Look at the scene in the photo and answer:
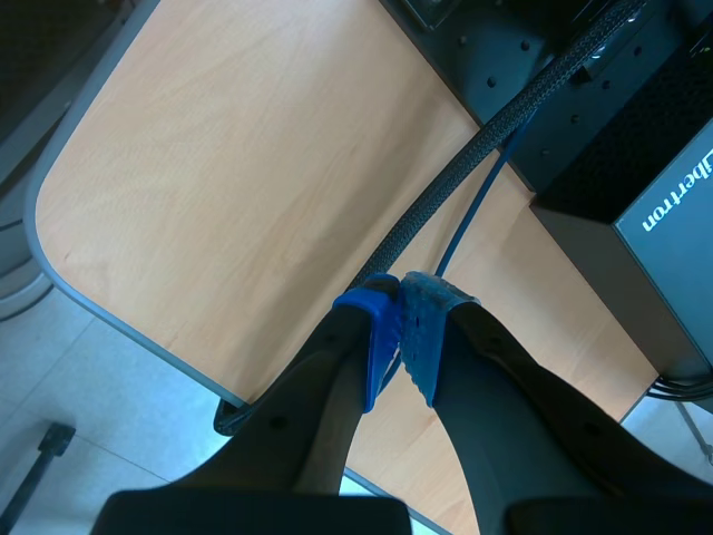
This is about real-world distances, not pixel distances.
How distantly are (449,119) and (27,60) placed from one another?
343 millimetres

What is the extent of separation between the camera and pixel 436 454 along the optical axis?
346mm

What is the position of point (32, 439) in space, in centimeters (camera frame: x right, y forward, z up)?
(-71.6, 94.8, -35.8)

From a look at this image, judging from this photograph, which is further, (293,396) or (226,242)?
(226,242)

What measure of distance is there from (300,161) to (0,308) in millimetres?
917

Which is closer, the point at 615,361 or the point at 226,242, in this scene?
the point at 226,242

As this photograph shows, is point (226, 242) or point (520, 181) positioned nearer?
point (226, 242)

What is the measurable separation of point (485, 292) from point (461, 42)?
0.537ft

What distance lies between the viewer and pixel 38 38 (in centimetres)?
34.9

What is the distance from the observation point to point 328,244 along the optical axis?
0.28m

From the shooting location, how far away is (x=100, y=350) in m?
0.93

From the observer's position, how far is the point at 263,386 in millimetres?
291

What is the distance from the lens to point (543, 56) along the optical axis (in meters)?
0.27

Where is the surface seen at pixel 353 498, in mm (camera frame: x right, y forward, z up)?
(-1, 47, -24)

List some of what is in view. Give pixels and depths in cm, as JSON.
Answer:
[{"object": "wooden desk", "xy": [224, 167], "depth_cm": 24.8}]

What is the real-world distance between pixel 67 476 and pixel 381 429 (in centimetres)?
101.7

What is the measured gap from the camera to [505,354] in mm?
86

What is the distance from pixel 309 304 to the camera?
0.28 metres
